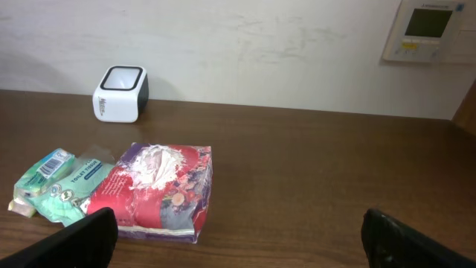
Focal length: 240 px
how much further does the gripper need to advance to be level with the teal packet seen at x=52, y=168
Use centimeters. Leave out the unit.
18.0
For alignment with the teal packet seen at x=52, y=168, what lateral step should the arm take? Use centimeters.
left: 23.1
